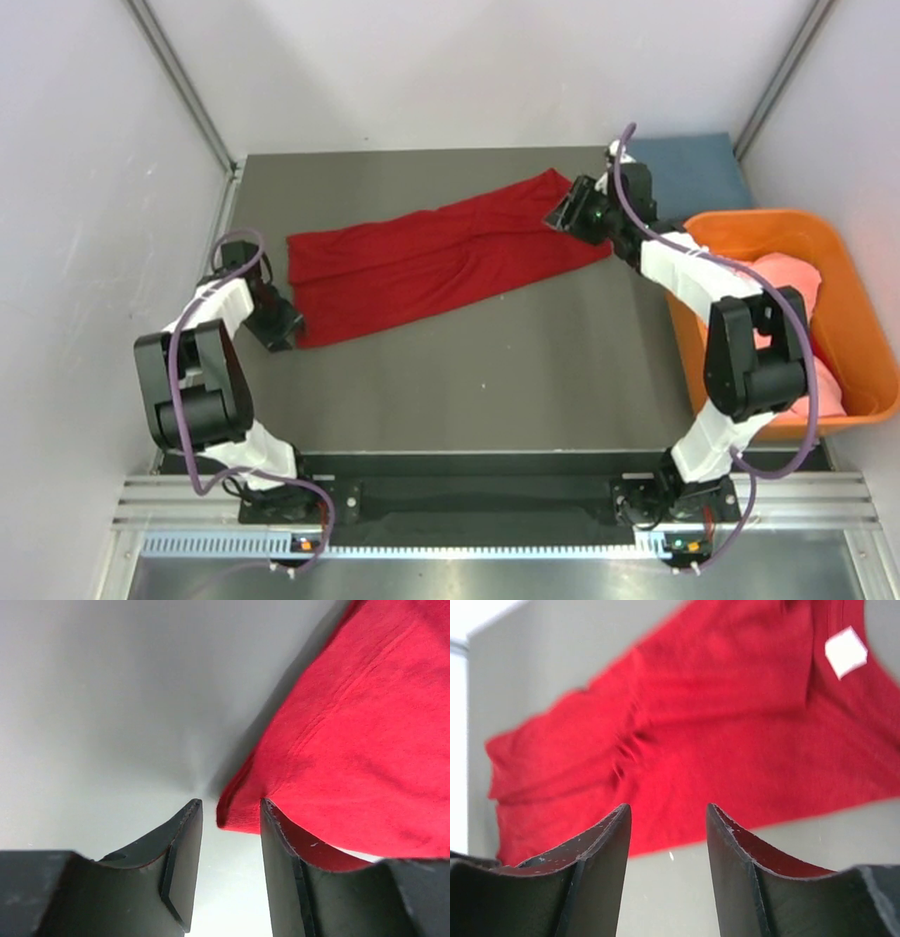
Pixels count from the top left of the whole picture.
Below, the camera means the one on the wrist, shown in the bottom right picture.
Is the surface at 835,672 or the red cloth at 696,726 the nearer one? The surface at 835,672
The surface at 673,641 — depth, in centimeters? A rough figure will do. ~29 cm
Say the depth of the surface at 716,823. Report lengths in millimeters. ~119 mm
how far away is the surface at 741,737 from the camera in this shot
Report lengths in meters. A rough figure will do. ~0.25 m
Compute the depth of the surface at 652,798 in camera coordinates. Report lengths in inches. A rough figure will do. ~12 in
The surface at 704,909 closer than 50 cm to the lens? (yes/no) Yes
